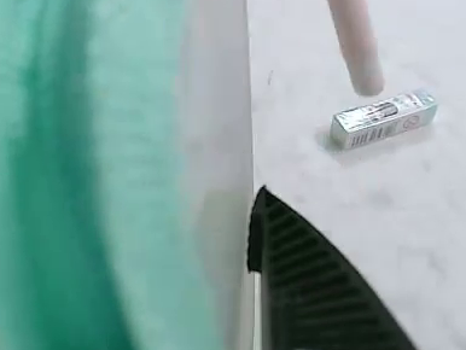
The breadth of the small silver box is about 0.8in.
Taking its longest dimension, the small silver box measures about 2.5in.
